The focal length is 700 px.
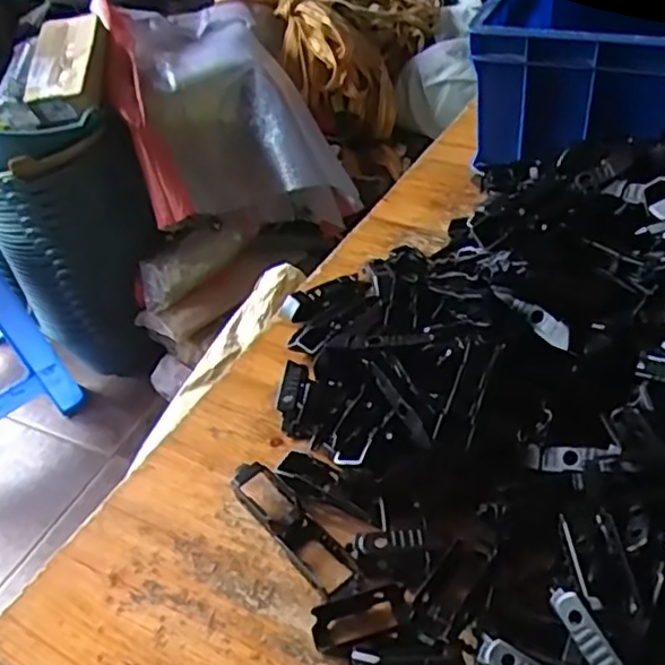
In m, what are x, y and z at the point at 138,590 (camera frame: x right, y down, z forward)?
(-0.098, 0.131, 0.357)

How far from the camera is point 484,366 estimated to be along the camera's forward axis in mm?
378

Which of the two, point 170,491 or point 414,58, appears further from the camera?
point 414,58

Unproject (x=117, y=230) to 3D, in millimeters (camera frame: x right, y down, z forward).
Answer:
(-426, -202, 1391)

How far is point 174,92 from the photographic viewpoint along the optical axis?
4.457 ft

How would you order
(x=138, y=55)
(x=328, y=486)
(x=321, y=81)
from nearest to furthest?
(x=328, y=486), (x=138, y=55), (x=321, y=81)

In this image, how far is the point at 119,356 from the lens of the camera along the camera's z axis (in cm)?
157.3

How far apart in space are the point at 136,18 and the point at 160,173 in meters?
0.439

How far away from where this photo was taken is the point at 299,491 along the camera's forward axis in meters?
0.390

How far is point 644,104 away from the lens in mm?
503

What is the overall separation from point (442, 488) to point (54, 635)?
0.203 metres

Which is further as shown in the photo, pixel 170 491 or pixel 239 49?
pixel 239 49

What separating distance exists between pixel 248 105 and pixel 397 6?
452 mm

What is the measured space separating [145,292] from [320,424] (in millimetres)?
1098

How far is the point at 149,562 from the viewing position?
0.367 meters

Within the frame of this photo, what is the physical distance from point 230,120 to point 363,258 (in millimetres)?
970

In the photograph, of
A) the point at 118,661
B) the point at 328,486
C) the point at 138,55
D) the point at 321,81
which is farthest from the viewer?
the point at 321,81

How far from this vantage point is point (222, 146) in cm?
142.2

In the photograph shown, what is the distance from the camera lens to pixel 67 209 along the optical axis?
1.269 metres

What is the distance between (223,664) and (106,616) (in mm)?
66

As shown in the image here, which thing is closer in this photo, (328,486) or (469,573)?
(469,573)

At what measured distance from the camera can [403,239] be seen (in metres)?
0.561

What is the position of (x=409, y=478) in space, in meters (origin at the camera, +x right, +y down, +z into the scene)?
(0.040, 0.076, 0.368)
